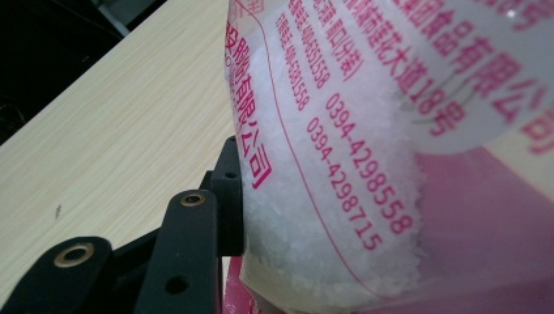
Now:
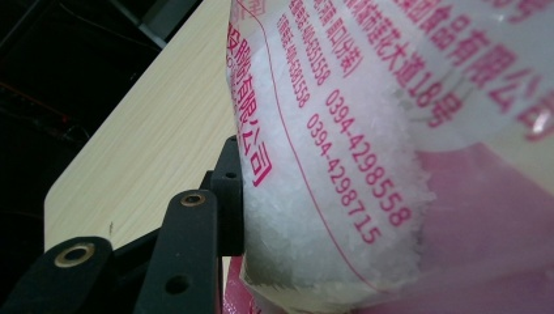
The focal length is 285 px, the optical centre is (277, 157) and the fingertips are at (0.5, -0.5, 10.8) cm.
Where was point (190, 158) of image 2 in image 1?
[159, 142]
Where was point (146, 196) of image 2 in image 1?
[105, 179]
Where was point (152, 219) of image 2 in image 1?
[110, 202]
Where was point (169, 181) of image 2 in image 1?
[133, 163]
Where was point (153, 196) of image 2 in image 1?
[113, 179]
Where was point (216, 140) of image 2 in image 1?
[190, 125]
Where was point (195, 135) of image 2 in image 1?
[166, 119]
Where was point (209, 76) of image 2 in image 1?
[185, 62]
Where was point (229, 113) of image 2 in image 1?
[206, 100]
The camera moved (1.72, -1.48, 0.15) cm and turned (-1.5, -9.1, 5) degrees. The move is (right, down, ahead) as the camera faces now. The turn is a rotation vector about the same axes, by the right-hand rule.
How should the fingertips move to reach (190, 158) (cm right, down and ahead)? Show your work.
Match in image 1: (159, 142)
Lens distortion: small
With the camera's turn undone = (159, 142) rotated by (1.5, 9.1, -5) degrees = (208, 143)
Disparity in x = 208 - 190 = 18 px
Pixels from centre = 208 - 277 = -69 px
Depth = (focal length * move right - pixels from centre * move ahead) / disparity = (285 * 1.72 - (-69) * 0.15) / 18 = (490.2 - (-10.35)) / 18 = 500.55 / 18 = 27.8 cm
Right of the camera = (x - centre x) * depth / focal length = (190 - 277) * 27.8 / 285 = -8.5 cm
Down from the camera = (y - centre y) * depth / focal length = (158 - 157) * 27.8 / 285 = 0.1 cm
Offset = (right, down, depth) - fingertips = (-8.5, 0.1, 27.8) - (0.5, -0.5, 10.8) = (-9.0, 0.6, 17.0) cm
Between the fingers? no
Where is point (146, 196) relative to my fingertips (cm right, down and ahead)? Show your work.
Match in image 1: (105, 179)
Lens distortion: small
With the camera's turn undone = (105, 179) rotated by (1.5, 9.1, -5) degrees = (164, 182)
Disparity in x = 164 - 146 = 18 px
Pixels from centre = 164 - 277 = -113 px
Depth = (focal length * move right - pixels from centre * move ahead) / disparity = (285 * 1.72 - (-113) * 0.15) / 18 = (490.2 - (-16.95)) / 18 = 507.15 / 18 = 28.2 cm
Right of the camera = (x - centre x) * depth / focal length = (146 - 277) * 28.2 / 285 = -13.0 cm
Down from the camera = (y - centre y) * depth / focal length = (196 - 157) * 28.2 / 285 = 3.9 cm
Offset = (right, down, depth) - fingertips = (-13.0, 3.9, 28.2) - (0.5, -0.5, 10.8) = (-13.5, 4.4, 17.4) cm
Between the fingers? no
